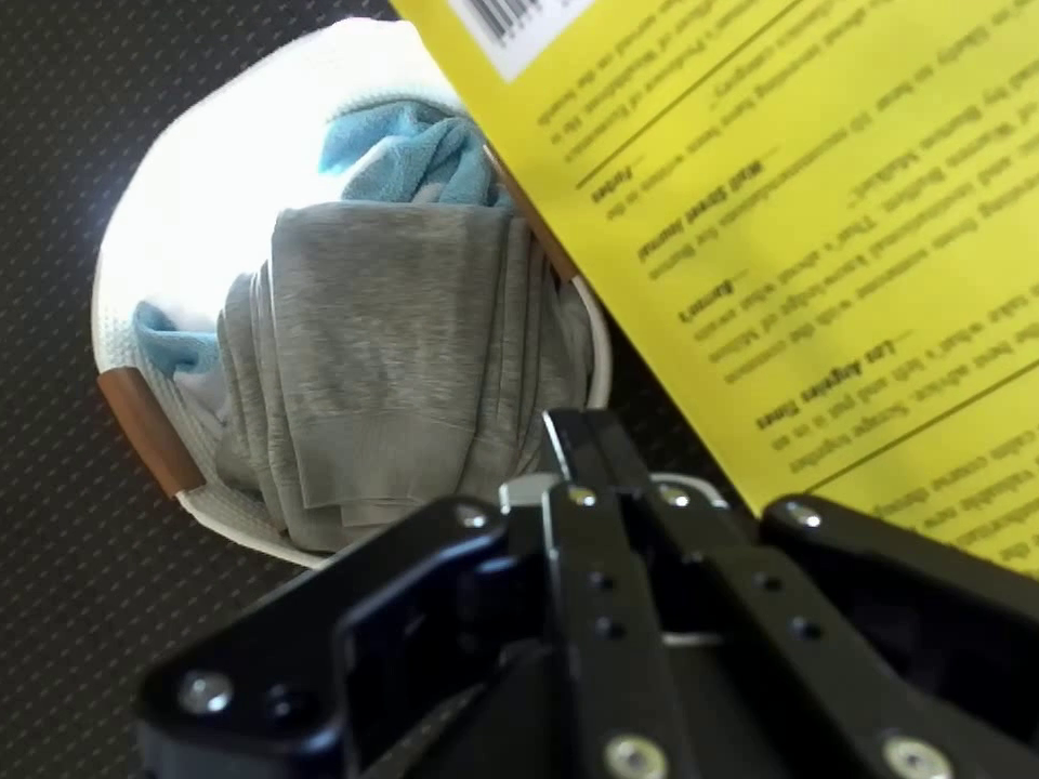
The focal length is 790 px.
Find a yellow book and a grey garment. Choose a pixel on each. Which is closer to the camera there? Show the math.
Yellow book: pixel (822, 174), depth: about 13.8 cm
Grey garment: pixel (398, 360), depth: about 56.7 cm
Compare the depths: 13.8 < 56.7
Answer: yellow book
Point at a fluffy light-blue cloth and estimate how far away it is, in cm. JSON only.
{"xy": [418, 142], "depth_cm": 65.5}
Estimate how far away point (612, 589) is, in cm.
9.7
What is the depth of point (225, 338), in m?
0.61
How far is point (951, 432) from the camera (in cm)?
13.4
